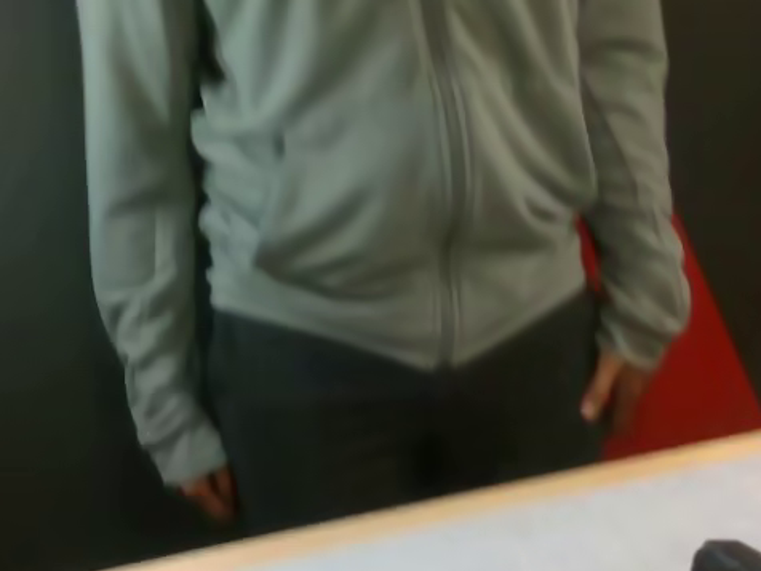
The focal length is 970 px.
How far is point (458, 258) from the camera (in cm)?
84.0
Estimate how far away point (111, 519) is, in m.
1.17
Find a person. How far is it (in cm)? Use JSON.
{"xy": [390, 191], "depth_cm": 76.3}
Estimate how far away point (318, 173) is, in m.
0.77
